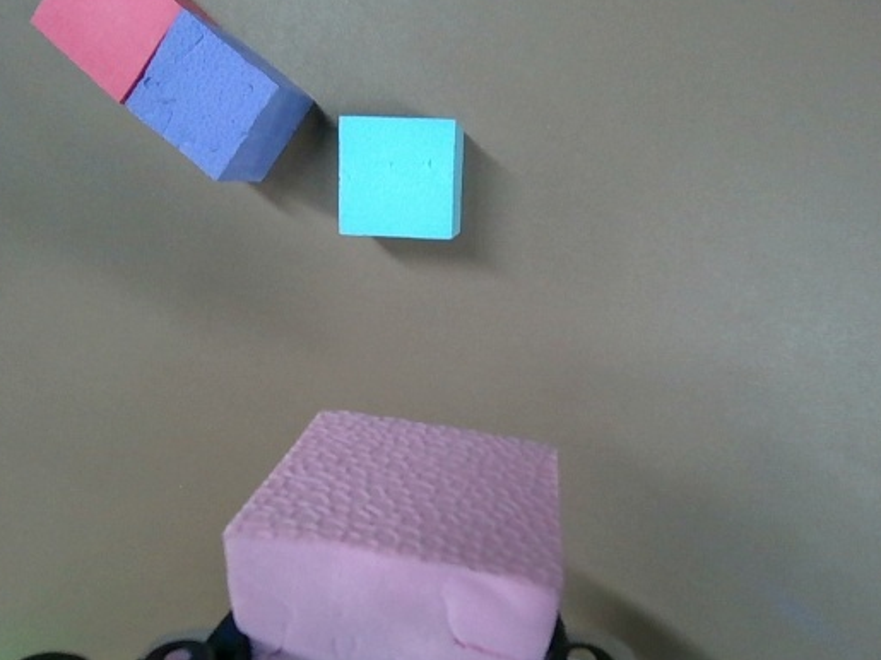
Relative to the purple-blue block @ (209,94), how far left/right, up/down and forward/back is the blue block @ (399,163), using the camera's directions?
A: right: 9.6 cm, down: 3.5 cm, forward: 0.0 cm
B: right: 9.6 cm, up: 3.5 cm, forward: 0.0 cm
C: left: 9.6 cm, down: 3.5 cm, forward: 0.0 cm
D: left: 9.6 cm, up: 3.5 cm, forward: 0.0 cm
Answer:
A
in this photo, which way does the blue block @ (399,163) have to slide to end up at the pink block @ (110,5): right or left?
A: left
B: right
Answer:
A
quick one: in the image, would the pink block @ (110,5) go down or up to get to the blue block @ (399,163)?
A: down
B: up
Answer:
A
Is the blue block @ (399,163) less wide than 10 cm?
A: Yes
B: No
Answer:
A
